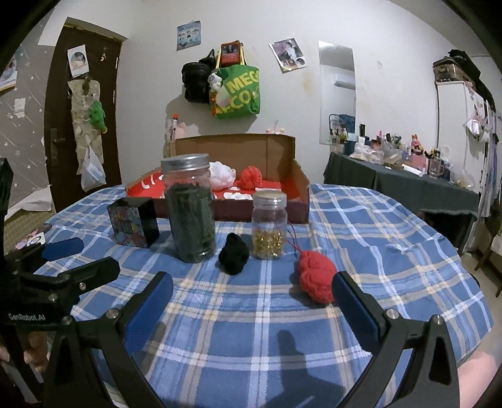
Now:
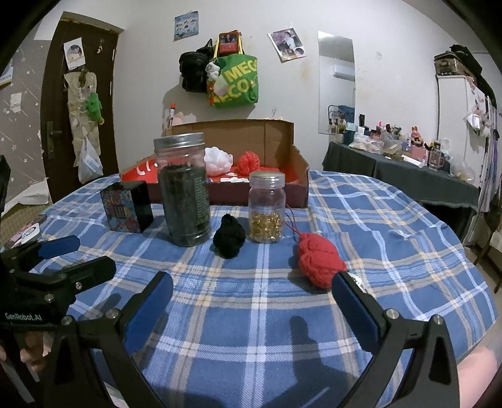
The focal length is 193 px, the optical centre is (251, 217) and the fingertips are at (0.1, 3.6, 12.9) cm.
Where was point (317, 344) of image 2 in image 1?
[316, 354]
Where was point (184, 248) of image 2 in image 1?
[191, 264]
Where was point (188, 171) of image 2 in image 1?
[194, 192]
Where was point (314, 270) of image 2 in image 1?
[313, 287]
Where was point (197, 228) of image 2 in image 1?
[203, 245]
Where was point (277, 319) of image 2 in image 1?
[279, 331]
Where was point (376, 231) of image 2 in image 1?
[374, 246]
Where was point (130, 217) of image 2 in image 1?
[137, 233]
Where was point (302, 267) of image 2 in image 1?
[302, 284]
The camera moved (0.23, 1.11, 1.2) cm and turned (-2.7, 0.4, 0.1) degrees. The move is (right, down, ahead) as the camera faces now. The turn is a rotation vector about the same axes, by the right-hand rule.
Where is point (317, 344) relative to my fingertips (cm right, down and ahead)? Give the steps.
In image 1: (316, 354)
Lens distortion: too large to triangulate
Depth by eye ≈ 11.1 cm
Right of the camera ≈ 4.8 cm
Down from the camera ≈ 9.1 cm
Offset = (right, down, depth) - fingertips = (4.8, 9.1, 11.1) - (0.1, 3.6, 12.9) = (4.7, 5.5, -1.8) cm
Between the fingers? no
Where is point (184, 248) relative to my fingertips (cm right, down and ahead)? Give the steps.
In image 1: (191, 264)
Lens distortion: small
With the camera's turn undone = (191, 264) rotated by (2.7, -0.4, -0.1) degrees = (190, 255)
Shift in y = 255 - 248 = 7 px, too small to triangulate
Depth by eye ≈ 21.7 cm
Right of the camera ≈ -7.9 cm
Down from the camera ≈ 3.6 cm
Offset = (right, down, depth) - fingertips = (-7.9, 3.6, 21.7) - (0.1, 3.6, 12.9) = (-8.0, 0.0, 8.8) cm
Between the fingers? no
